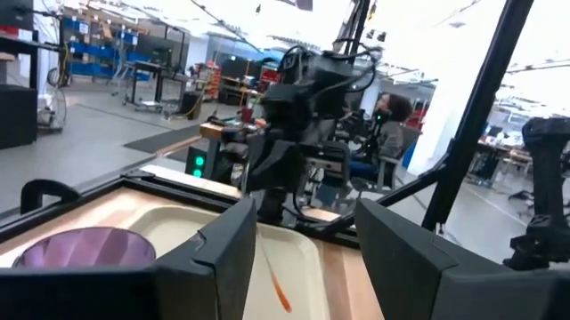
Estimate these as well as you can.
how far to the purple cup from gripper tips in each direction
No need to be exact. Say it as you would aloud.

seven inches to the left; four inches down; four inches forward

